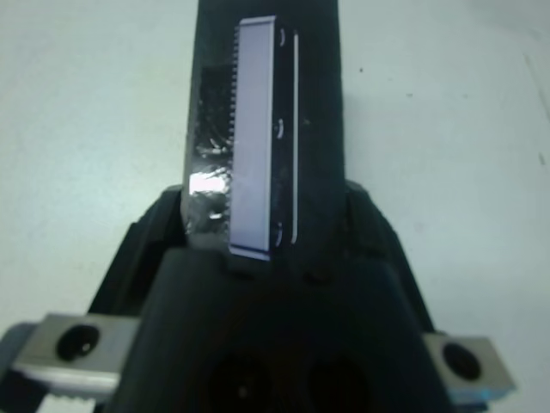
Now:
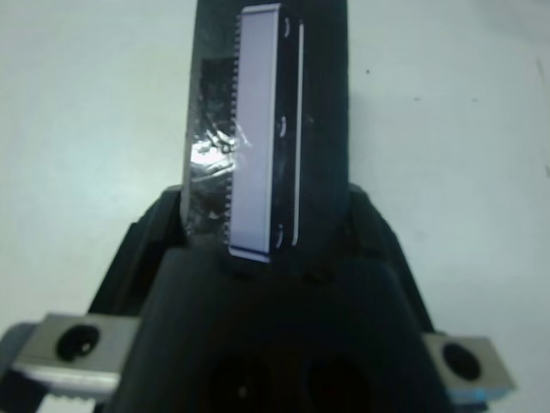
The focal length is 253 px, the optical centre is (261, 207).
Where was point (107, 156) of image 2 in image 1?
[108, 133]
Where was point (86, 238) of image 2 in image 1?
[89, 218]
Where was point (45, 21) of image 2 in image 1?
[40, 0]
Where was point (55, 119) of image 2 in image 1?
[52, 97]
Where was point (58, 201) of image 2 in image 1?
[58, 181]
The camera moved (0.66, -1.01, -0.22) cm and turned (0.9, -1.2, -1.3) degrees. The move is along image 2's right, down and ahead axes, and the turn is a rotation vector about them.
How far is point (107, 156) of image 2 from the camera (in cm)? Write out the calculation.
Same point in image 1: (108, 133)
Lens distortion: small
With the camera's turn undone = (108, 133) rotated by (-0.9, 1.2, 1.3) degrees = (117, 135)
Shift in y = 135 - 156 = -21 px
Pixels from centre = 135 - 207 = -72 px
Depth = (focal length * move down - pixels from centre * move ahead) / shift = (253 * (-1.01) - (-72) * (-0.22)) / (-21) = (-255.53 - 15.84) / (-21) = -271.37 / (-21) = 12.9 cm
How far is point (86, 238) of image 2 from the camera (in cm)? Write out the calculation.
Same point in image 1: (89, 218)
Lens distortion: small
With the camera's turn undone = (89, 218) rotated by (-0.9, 1.2, 1.3) degrees = (96, 218)
Shift in y = 218 - 238 = -20 px
Pixels from centre = 218 - 207 = 11 px
Depth = (focal length * move down - pixels from centre * move ahead) / shift = (253 * (-1.01) - 11 * (-0.22)) / (-20) = (-255.53 - (-2.42)) / (-20) = -253.11 / (-20) = 12.7 cm
